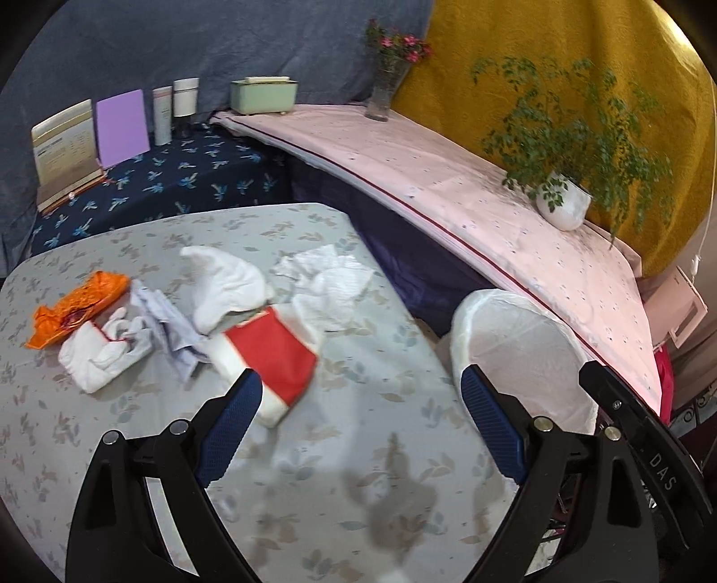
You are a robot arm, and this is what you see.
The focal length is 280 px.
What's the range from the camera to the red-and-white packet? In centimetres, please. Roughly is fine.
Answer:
20 cm
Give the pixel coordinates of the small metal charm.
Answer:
not in the image
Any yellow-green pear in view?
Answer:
no
